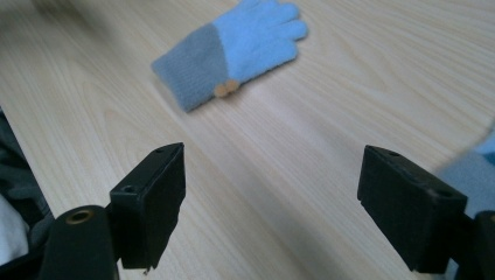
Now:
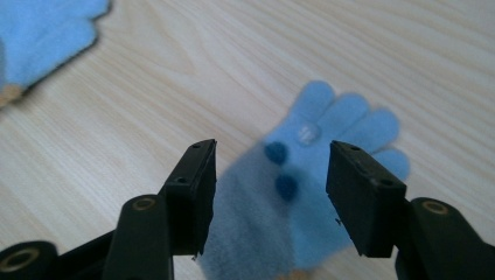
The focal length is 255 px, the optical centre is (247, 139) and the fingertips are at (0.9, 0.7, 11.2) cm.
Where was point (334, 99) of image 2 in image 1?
out of view
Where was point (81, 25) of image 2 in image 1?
[288, 43]
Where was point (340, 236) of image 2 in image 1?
out of view
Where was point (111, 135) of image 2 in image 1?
[311, 132]
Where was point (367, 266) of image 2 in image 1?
out of view
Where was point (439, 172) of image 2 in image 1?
out of view
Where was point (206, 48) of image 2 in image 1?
[395, 72]
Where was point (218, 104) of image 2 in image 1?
[414, 117]
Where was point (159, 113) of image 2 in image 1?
[357, 119]
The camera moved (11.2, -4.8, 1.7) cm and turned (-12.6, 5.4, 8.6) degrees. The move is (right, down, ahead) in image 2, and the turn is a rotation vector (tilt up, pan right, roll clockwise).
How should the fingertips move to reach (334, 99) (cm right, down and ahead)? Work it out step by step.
In image 1: out of view, so can't triangulate
Estimated depth ≈ 15.3 cm
Right of the camera = (x - centre x) * depth / focal length = (334 - 247) * 15.3 / 255 = 5.2 cm
Down from the camera = (y - centre y) * depth / focal length = (99 - 139) * 15.3 / 255 = -2.4 cm
Offset = (right, down, depth) - fingertips = (5.2, -2.4, 15.3) - (0.9, 0.7, 11.2) = (4.3, -3.1, 4.1) cm
Is that point where the fingertips would close? no
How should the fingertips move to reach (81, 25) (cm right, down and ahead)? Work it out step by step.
In image 1: (288, 43)
Lens distortion: small
With the camera's turn undone = (288, 43) rotated by (12.6, -5.4, -8.6) degrees = (246, -31)
Parallax in x = 246 - 81 = 165 px
Pixels from centre = 246 - 247 = -1 px
Depth = (focal length * move right - pixels from centre * move ahead) / parallax = (255 * 11.2 - (-1) * 1.7) / 165 = (2856 - (-1.7)) / 165 = 2857.7 / 165 = 17.3 cm
Right of the camera ≈ -11.4 cm
Down from the camera ≈ -7.9 cm
Offset = (right, down, depth) - fingertips = (-11.4, -7.9, 17.3) - (0.9, 0.7, 11.2) = (-12.3, -8.6, 6.1) cm
Is that point where the fingertips would close? no
